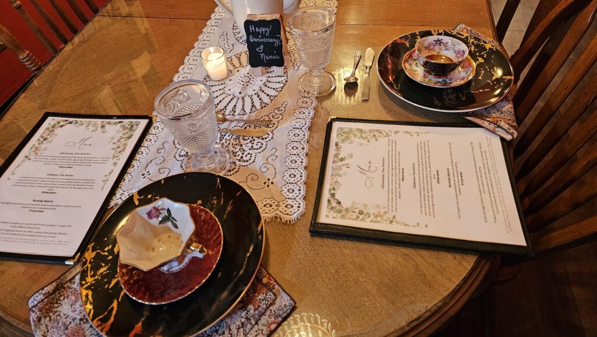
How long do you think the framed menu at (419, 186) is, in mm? 284 mm
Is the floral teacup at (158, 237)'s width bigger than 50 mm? yes
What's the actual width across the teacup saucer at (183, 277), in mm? 136 mm
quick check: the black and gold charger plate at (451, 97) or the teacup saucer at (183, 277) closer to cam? the teacup saucer
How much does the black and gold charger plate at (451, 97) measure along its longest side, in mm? 232 mm
